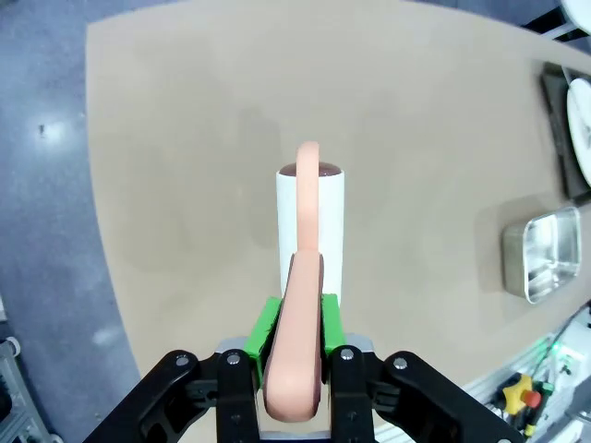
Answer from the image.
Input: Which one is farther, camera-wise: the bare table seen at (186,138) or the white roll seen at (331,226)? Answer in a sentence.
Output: Checking the bare table seen at (186,138) against the white roll seen at (331,226), the farther from the camera turns out to be the bare table.
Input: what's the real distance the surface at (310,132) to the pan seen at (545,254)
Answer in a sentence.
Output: Taking depth into account, the surface at (310,132) and the pan seen at (545,254) are 0.464 m apart.
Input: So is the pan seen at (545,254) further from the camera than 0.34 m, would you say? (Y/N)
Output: Y
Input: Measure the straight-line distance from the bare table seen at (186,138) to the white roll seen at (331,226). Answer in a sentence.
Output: The real-world distance between the bare table seen at (186,138) and the white roll seen at (331,226) is approximately 0.215 m.
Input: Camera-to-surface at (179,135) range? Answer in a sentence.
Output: Along the camera's viewing axis, the surface at (179,135) is 0.335 m out.
